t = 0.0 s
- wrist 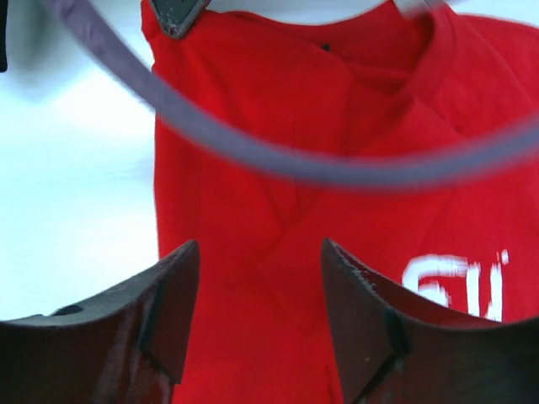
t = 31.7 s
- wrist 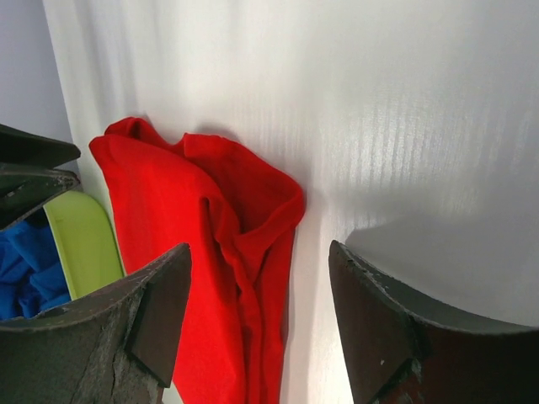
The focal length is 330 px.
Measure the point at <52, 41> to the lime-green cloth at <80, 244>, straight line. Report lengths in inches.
13.6 inches.
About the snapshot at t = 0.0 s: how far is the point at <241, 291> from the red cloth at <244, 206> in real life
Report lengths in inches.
2.0 inches.
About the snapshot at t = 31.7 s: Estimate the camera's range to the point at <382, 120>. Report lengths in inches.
4.7 inches.
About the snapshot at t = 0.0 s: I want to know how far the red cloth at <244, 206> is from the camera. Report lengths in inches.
8.1 inches.
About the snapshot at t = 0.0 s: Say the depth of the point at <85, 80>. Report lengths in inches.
8.1 inches.
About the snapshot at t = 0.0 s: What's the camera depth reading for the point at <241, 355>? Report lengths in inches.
7.8 inches.
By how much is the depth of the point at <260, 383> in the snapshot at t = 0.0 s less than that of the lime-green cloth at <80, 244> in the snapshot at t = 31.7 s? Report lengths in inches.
11.1 inches.
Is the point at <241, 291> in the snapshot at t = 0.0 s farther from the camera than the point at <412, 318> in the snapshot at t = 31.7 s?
Yes.
